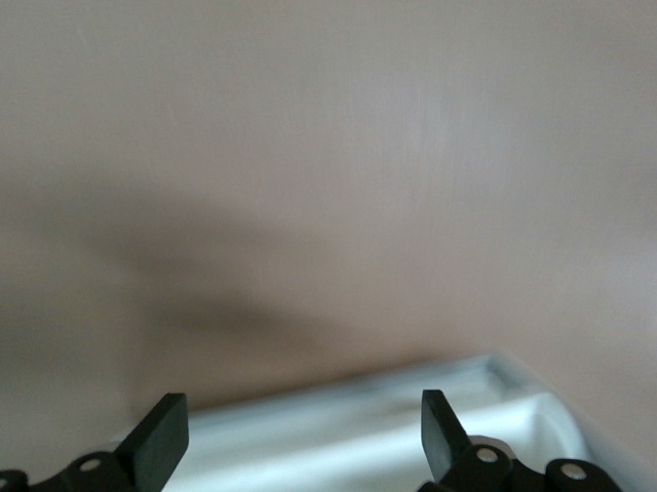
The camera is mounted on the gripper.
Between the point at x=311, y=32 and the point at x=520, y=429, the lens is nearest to the point at x=520, y=429.
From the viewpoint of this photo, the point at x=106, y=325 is 27.0 cm away.
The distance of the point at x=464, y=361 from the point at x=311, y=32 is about 24.5 cm.
